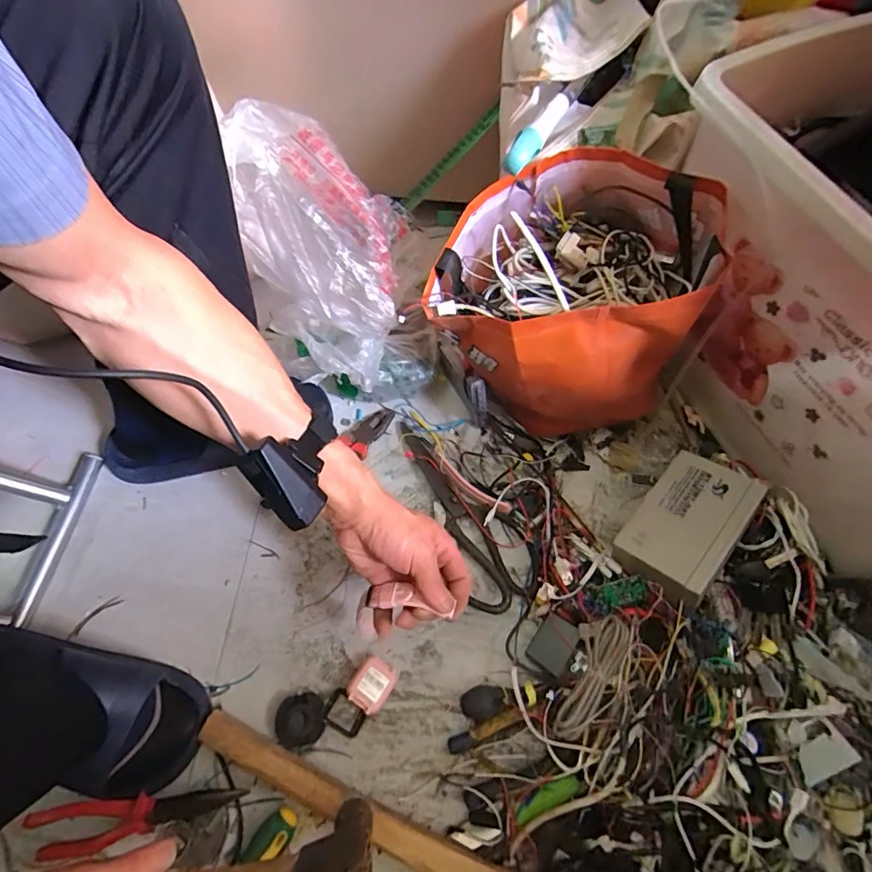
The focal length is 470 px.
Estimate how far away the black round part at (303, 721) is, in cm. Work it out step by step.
Opposite edges: (299, 692), (299, 751)
Real span across the view ≈ 6.0 cm
Span in pixels = 751 - 692 = 59 px
Depth = focal length × real span / span in pixels = 470 × 6.0 / 59 = 47.8 cm
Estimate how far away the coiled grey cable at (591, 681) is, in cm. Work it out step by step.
Opposite edges: (620, 617), (573, 741)
Real span across the view ≈ 13.0 cm
Span in pixels = √((620 - 573)² + (741 - 617)²) = 133 px
Depth = focal length × real span / span in pixels = 470 × 13.0 / 133 = 45.9 cm
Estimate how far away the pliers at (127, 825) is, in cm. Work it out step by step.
Opposite edges: (28, 829), (234, 789)
Real span across the view ≈ 19.3 cm
Span in pixels = √((234 - 28)² + (829 - 789)²) = 210 px
Depth = focal length × real span / span in pixels = 470 × 19.3 / 210 = 43.2 cm
